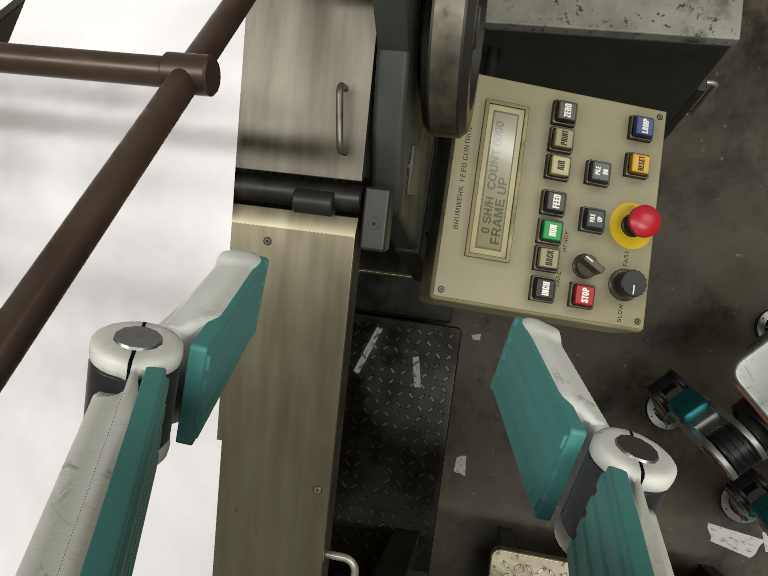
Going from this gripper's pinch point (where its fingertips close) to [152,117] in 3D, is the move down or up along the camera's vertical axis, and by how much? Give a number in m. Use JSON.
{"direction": "up", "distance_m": 0.101}

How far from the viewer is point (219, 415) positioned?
57.5 centimetres

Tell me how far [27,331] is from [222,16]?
0.23 meters

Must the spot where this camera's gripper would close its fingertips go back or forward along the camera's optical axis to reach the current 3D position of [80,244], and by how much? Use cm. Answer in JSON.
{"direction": "forward", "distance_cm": 9.6}

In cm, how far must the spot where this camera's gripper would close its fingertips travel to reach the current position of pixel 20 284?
16.3

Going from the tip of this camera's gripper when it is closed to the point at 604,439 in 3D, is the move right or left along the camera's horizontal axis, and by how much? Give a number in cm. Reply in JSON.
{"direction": "right", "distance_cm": 4.5}

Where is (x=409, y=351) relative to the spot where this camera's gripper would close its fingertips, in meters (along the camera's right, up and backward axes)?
(0.054, -0.118, -1.184)

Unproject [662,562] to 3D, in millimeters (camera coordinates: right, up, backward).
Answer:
(44, -43, -101)

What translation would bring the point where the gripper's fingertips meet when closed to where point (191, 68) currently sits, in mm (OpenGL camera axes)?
(-102, 134, -171)

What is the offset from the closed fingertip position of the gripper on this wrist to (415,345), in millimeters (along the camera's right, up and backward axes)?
(67, -105, -1184)

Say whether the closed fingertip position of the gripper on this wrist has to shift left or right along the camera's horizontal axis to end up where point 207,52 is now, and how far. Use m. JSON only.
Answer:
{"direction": "left", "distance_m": 0.098}

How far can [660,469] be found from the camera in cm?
12.5

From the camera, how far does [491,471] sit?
5.218ft

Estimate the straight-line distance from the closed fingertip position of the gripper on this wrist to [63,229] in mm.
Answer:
170

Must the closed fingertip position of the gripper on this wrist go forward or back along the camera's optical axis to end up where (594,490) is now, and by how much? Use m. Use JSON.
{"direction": "back", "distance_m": 0.044}

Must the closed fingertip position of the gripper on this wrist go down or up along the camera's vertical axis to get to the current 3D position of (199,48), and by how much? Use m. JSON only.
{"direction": "up", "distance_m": 0.150}

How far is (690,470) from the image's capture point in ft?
5.02

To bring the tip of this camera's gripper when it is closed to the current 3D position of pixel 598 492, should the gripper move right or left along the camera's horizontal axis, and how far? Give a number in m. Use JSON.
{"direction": "right", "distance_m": 0.041}
